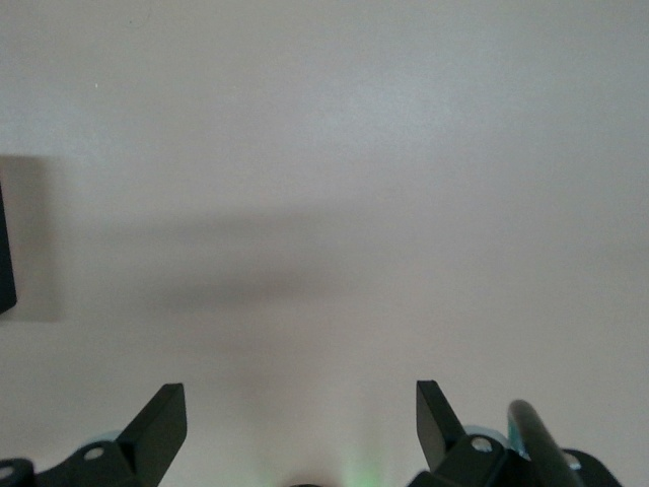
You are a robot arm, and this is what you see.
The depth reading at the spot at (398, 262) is 58.4 cm.
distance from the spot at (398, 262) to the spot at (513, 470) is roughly 48.4 cm
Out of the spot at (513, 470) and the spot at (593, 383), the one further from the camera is the spot at (593, 383).
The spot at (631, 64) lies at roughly 52.2 cm from the camera.
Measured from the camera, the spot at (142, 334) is 61.4 cm away.
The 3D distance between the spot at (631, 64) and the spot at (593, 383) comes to 47.5 cm.
